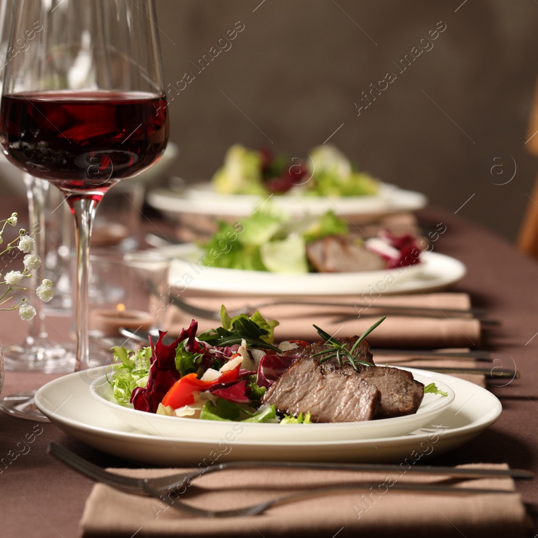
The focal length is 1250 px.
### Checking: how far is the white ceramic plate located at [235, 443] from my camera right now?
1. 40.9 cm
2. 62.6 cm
2. 62.6 cm

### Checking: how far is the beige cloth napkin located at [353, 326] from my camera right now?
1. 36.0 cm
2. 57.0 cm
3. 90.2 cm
3. 90.2 cm

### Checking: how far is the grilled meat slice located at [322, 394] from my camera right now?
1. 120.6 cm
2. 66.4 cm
2. 66.4 cm

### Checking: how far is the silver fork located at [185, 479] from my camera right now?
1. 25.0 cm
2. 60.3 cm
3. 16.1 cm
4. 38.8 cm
2. 60.3 cm

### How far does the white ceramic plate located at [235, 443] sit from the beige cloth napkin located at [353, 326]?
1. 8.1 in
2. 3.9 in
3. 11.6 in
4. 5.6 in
3. 11.6 in

